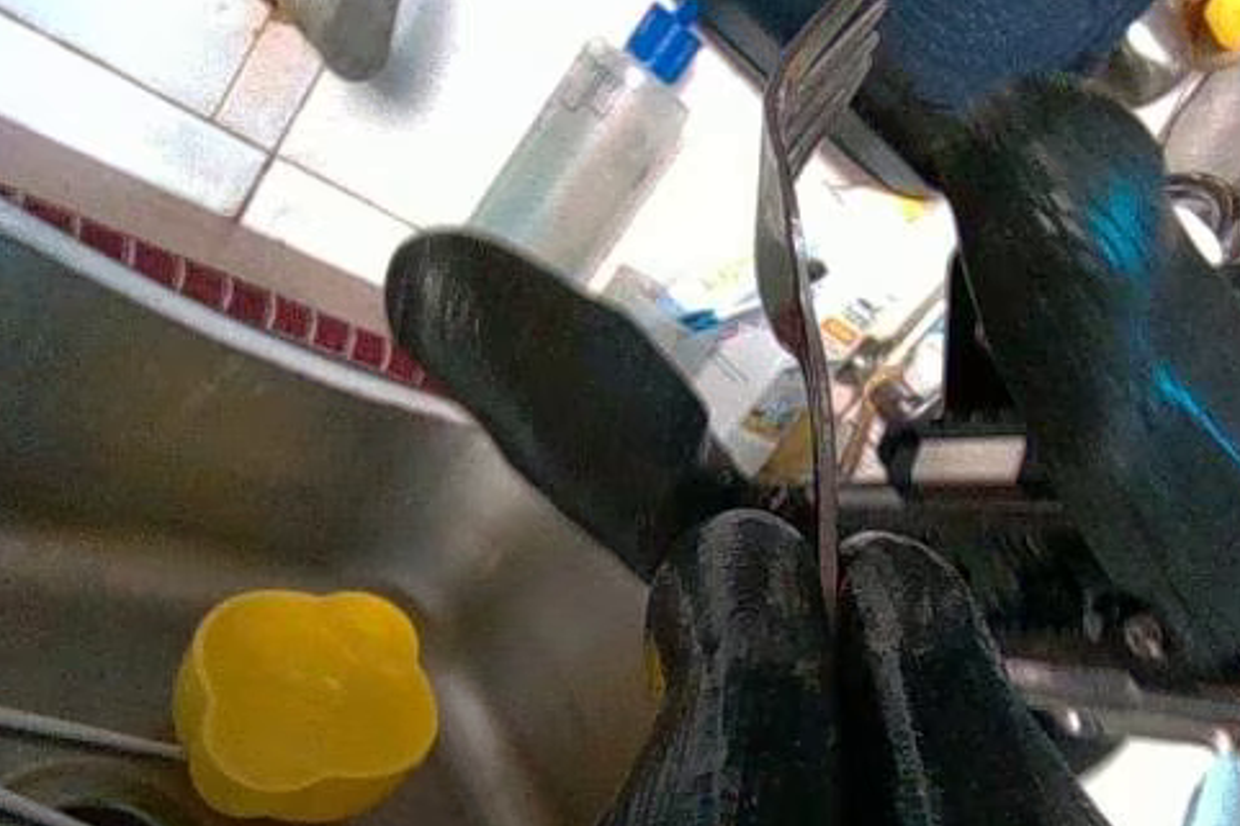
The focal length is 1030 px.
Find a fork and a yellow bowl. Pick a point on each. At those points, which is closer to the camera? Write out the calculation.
Fork: pixel (821, 70), depth ≈ 13.0 cm
Yellow bowl: pixel (302, 698), depth ≈ 43.8 cm
Compare the depths: 13.0 < 43.8
Closer: fork
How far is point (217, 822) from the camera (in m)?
0.421
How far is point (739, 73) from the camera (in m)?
0.582
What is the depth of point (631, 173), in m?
0.520
